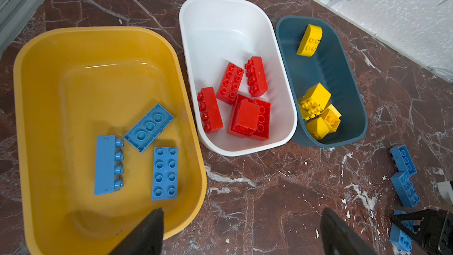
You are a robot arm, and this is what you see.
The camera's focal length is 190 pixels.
To group a napkin with the blue brick at 146,131, which side of the photo, right or left, should it be placed on?
left
Is the blue brick at 146,131 neither left of the centre nor in the exact middle of the photo?
no
Of the right or left border of the picture, which does the yellow tub at 94,76 sit away from?
right
